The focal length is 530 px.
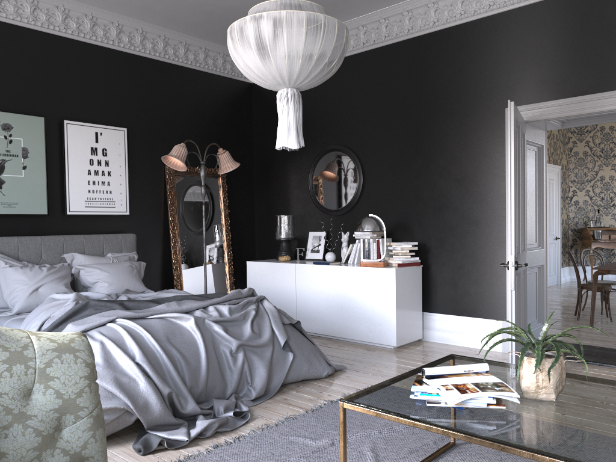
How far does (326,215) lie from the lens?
7.17 meters

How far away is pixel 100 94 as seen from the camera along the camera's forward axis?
20.7 feet

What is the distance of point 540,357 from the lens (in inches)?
92.3

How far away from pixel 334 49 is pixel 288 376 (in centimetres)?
264

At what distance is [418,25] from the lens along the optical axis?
6.08 m

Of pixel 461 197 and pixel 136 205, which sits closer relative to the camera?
pixel 461 197

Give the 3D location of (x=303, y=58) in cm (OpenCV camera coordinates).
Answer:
(-3, -109, 317)

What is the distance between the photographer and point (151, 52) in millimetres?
6738

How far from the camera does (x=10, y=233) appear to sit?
559 centimetres

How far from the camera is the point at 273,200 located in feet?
25.8

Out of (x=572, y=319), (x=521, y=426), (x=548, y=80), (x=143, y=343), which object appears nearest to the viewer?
(x=521, y=426)

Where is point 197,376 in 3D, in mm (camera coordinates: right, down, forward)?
(-803, 974, 3861)

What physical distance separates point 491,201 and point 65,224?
4.70 m

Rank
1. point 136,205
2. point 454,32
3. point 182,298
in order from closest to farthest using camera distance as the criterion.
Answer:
1. point 182,298
2. point 454,32
3. point 136,205

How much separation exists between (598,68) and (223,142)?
4.78 metres

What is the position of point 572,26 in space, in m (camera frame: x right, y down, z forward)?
(2.51, -2.04, 5.05)

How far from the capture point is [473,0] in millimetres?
5640

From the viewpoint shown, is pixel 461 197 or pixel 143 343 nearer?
pixel 143 343

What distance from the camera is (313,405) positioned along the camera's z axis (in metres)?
4.03

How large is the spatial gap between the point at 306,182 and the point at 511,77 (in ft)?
9.79

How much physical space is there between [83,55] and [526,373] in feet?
19.2

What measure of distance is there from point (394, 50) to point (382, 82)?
1.24 ft
